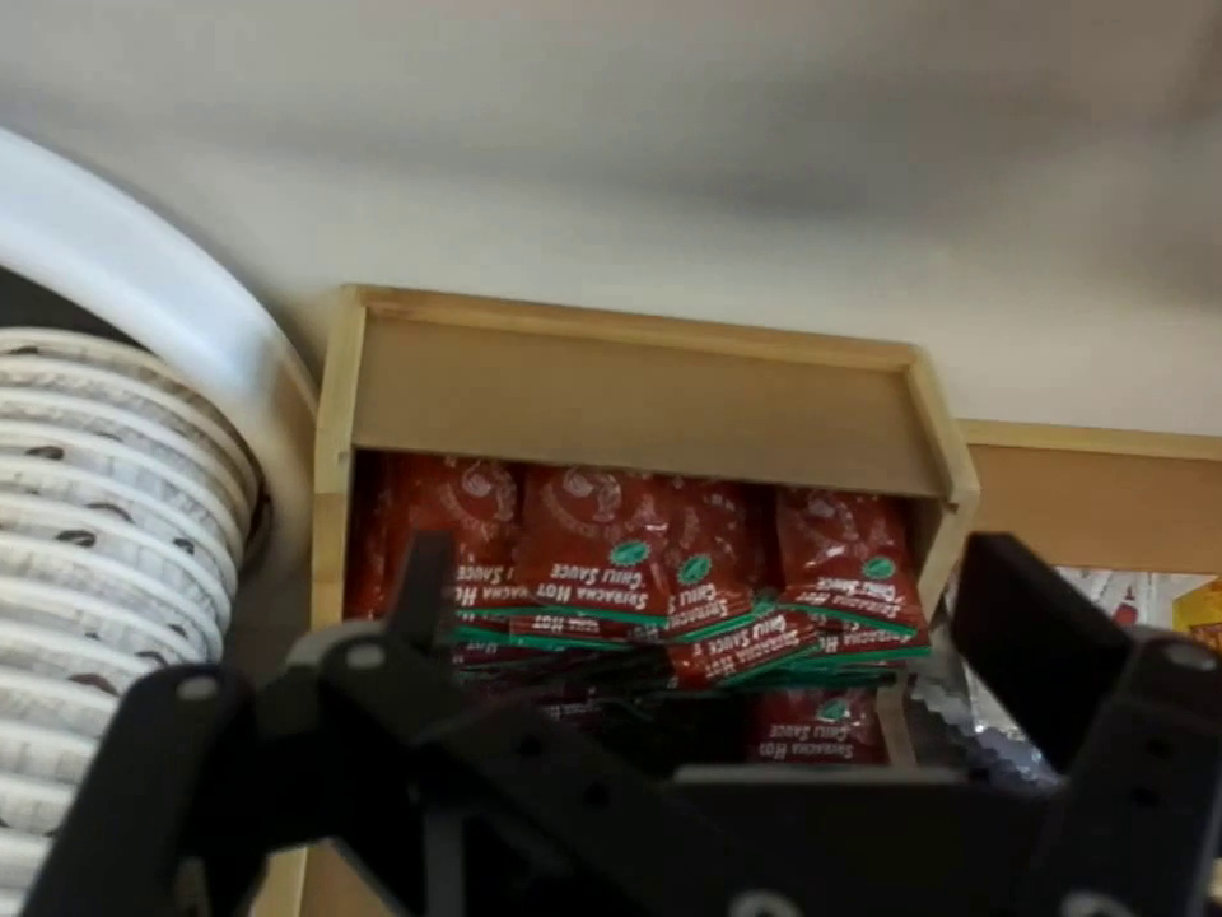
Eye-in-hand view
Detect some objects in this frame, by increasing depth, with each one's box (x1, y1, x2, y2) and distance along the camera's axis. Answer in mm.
- red sauce packet: [516, 466, 671, 624], 219 mm
- red sauce packet: [384, 455, 532, 613], 224 mm
- red sauce packet: [508, 613, 659, 647], 225 mm
- red sauce packet: [663, 478, 765, 641], 229 mm
- red sauce packet: [775, 488, 927, 633], 232 mm
- red sauce packet: [667, 610, 821, 689], 232 mm
- wooden box: [312, 287, 979, 627], 233 mm
- red sauce packet: [449, 641, 556, 670], 236 mm
- red sauce packet: [342, 455, 396, 619], 236 mm
- red sauce packet: [794, 616, 931, 667], 242 mm
- red sauce packet: [747, 689, 888, 765], 257 mm

